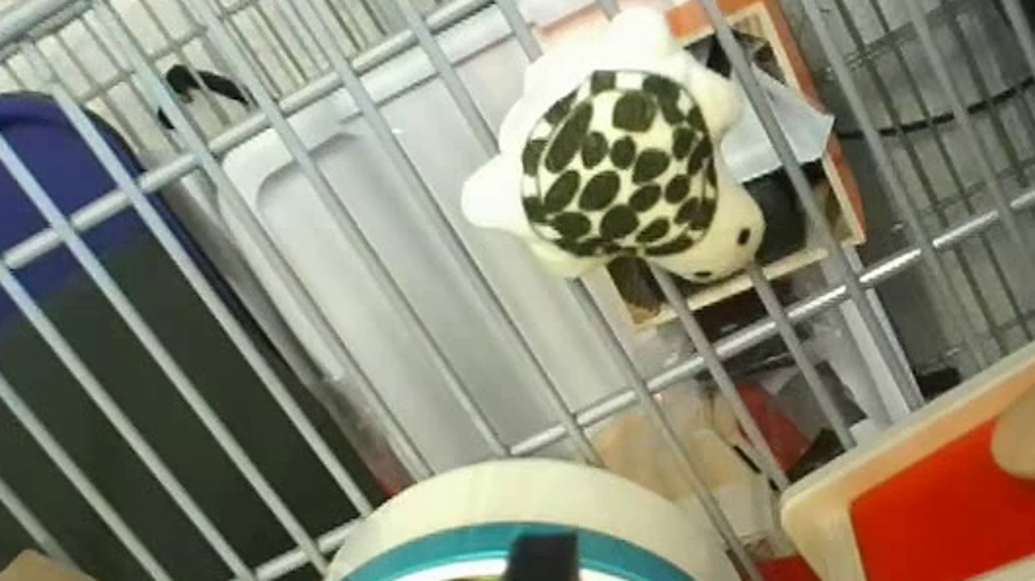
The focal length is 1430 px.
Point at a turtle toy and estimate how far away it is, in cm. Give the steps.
Position in the image: (603, 184)
Endpoints: (521, 96), (762, 227)
Size in the image = √((762 − 521)² + (227 − 96)²) = 274 px
Actual size ≈ 6.2 cm
Depth = focal length × actual size / size in the image = 1430 × 6.2 / 274 = 32.4 cm
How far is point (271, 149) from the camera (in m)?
0.742
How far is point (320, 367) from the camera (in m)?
0.792
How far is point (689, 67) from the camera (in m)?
0.310
